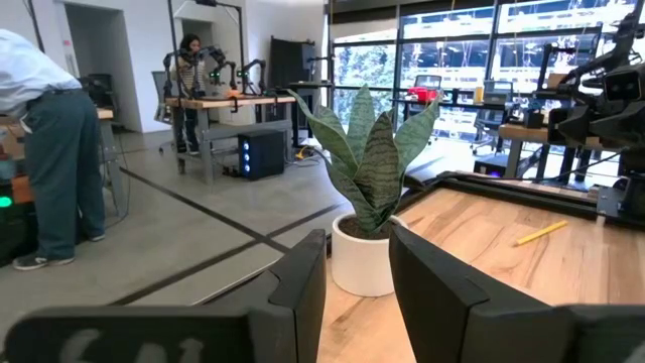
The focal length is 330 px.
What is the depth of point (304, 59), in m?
4.74
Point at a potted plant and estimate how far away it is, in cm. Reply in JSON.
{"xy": [373, 154], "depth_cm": 32.4}
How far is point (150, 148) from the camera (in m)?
4.83
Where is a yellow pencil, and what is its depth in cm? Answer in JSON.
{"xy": [560, 223], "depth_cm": 60.4}
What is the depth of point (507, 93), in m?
3.72
